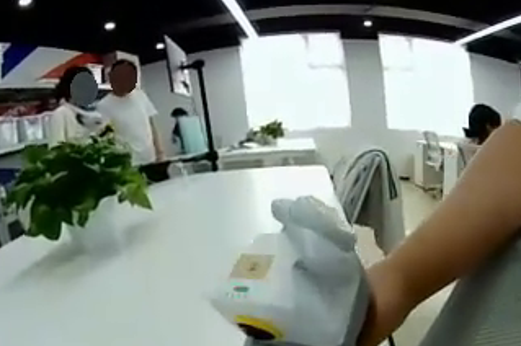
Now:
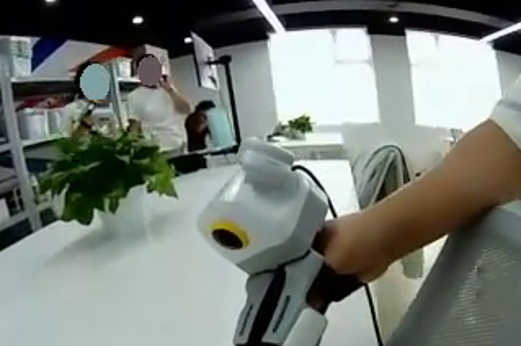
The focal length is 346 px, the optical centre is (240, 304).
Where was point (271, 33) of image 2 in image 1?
[244, 38]
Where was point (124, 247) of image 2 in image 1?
[97, 261]
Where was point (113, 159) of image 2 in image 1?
[81, 168]
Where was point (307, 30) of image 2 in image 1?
[280, 35]
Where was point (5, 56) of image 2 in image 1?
out of view
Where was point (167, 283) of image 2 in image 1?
[144, 306]
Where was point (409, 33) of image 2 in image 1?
[382, 37]
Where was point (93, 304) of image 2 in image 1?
[63, 332]
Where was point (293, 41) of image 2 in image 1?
[265, 46]
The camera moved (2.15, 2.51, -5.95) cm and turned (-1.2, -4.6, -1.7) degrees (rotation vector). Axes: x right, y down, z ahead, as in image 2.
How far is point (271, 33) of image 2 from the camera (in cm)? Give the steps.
In image 1: (244, 38)
Lens distortion: too large to triangulate
Depth ~ 438.4 cm
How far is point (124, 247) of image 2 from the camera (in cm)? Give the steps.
In image 1: (97, 261)
Lens distortion: too large to triangulate
Depth ~ 80.2 cm
